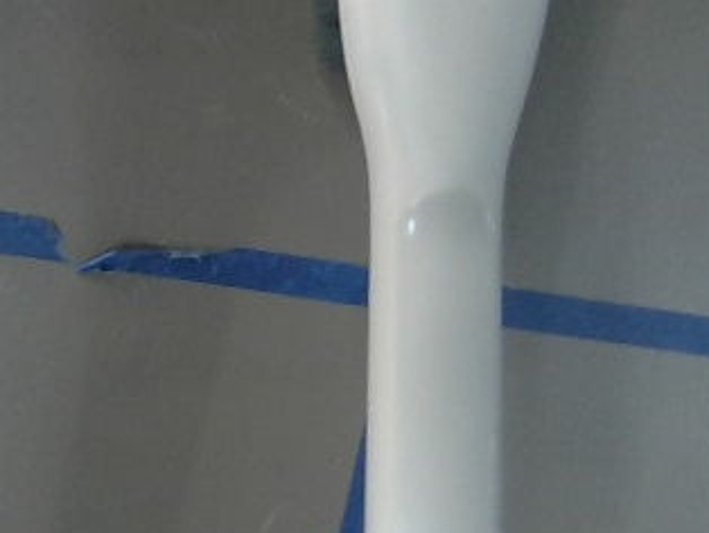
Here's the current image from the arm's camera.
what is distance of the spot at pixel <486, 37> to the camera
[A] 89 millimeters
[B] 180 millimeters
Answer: B
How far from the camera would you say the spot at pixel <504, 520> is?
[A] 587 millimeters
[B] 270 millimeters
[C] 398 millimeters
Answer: B
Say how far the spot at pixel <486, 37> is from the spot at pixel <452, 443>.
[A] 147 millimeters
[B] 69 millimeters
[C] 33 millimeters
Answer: B
